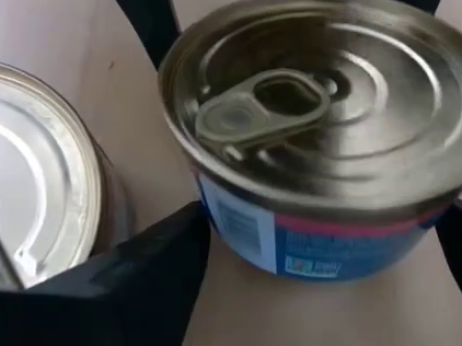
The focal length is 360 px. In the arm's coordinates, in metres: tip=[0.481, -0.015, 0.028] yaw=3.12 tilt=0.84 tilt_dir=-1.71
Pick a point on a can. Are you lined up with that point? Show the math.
Can: pixel (360, 60)
Where the gripper would land, going straight down: (318, 219)
Error right in the image ≈ 0.004 m
Error up in the image ≈ 0.031 m
Image right, in the arm's axes = (cos(yaw), sin(yaw)) = (cos(3.12), sin(3.12)) = (-1.000, 0.022)
Image up, in the arm's axes = (-sin(yaw), cos(yaw)) = (-0.022, -1.000)
Move = error right · image right + error up · image up = 0.004 · (-1.000, 0.022) + 0.031 · (-0.022, -1.000) = (-0.005, -0.031) m
New position = tip + move = (0.481, -0.015) + (-0.005, -0.031) = (0.476, -0.046) m
Length of the move = √((-0.005)² + (-0.031)²) = 0.031 m
Lined up (within 0.02 m)? 0.031 ≥ 0.02, so no
